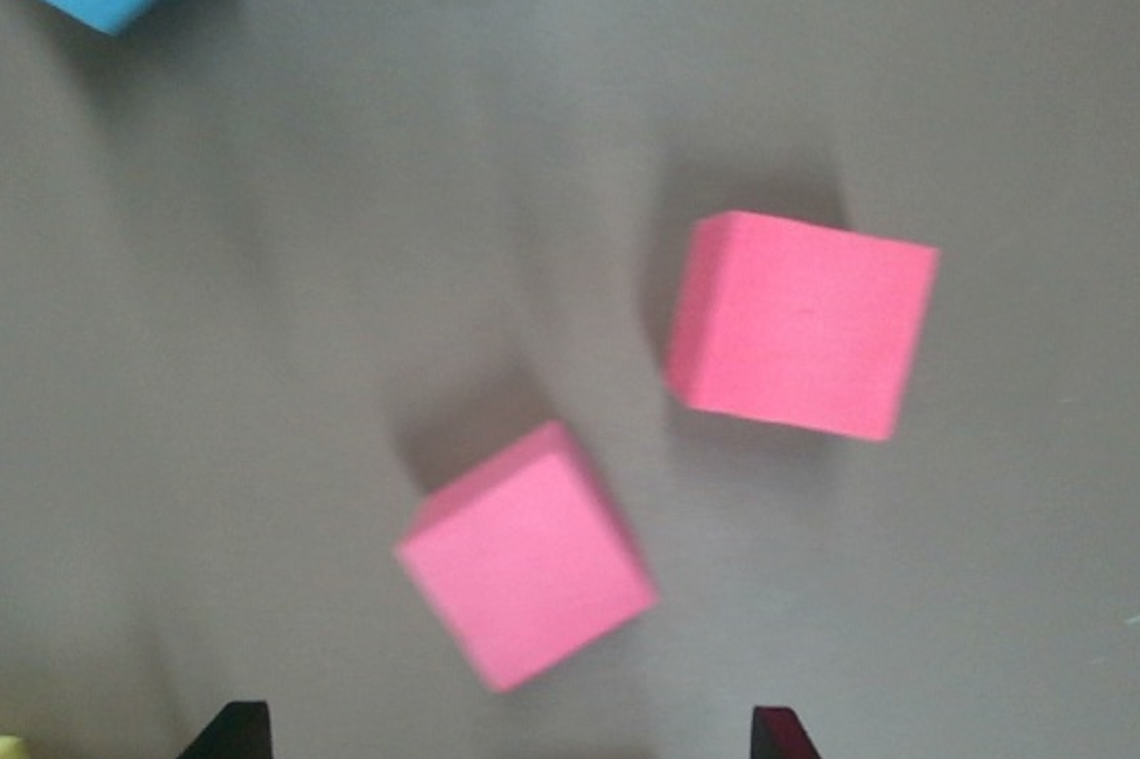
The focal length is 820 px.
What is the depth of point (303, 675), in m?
0.325
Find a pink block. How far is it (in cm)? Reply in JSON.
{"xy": [800, 314], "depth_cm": 24.1}
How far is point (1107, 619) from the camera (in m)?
0.326
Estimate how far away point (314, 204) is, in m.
0.289
